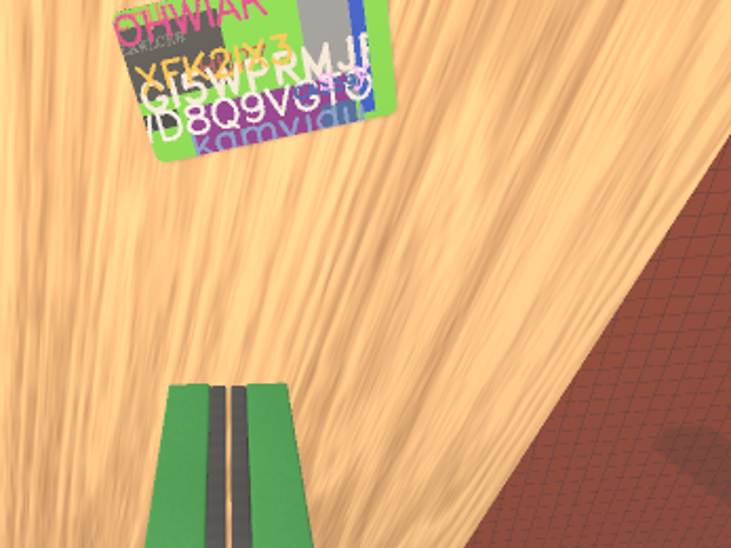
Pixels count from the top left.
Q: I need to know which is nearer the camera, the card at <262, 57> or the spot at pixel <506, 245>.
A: the card at <262, 57>
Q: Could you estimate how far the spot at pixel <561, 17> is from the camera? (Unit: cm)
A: 22.0 cm
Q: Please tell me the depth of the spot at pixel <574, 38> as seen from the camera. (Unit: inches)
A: 8.9 in
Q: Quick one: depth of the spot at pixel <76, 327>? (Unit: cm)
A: 25.6 cm
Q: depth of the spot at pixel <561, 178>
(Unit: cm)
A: 25.8 cm
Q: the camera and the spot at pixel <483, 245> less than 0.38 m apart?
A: yes
